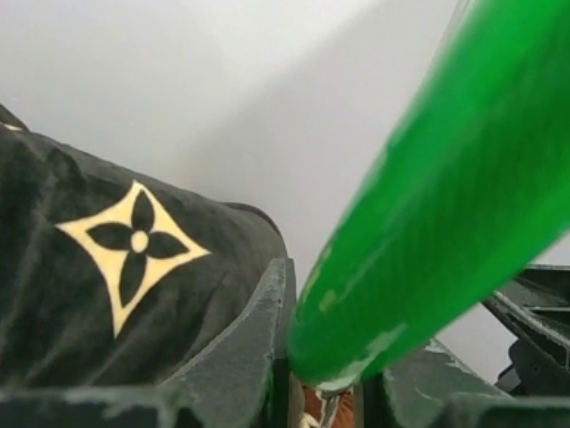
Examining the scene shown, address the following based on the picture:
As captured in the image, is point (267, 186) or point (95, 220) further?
point (267, 186)

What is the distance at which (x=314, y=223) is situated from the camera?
1.048 meters

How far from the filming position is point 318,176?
1015 millimetres

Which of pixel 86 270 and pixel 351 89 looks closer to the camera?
pixel 86 270

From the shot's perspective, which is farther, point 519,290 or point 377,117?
point 377,117

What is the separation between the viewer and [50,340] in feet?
1.738

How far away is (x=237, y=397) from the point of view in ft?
0.250

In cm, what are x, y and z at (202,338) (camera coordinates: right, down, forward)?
(-7.9, 12.1, 63.4)

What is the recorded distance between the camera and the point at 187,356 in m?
0.622

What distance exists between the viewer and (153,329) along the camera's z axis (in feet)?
1.961

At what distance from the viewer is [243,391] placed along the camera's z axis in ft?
0.255

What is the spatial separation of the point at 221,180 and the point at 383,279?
828mm

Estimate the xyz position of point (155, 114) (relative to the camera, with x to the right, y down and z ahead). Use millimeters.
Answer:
(-157, -122, 794)

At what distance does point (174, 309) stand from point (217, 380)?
0.544 m

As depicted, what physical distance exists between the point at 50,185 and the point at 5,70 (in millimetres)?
180

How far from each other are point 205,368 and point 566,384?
7.71 inches

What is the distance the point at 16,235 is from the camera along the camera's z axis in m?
0.523

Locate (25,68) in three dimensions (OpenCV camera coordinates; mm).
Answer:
(-268, -151, 680)

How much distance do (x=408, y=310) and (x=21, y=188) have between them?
20.49 inches

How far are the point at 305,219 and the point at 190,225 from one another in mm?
381

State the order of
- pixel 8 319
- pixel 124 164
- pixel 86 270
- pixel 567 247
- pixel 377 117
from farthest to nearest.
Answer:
pixel 377 117 > pixel 567 247 > pixel 124 164 > pixel 86 270 > pixel 8 319

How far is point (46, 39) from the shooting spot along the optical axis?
2.241 feet

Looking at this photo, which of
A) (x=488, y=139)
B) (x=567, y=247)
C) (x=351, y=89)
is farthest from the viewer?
(x=351, y=89)
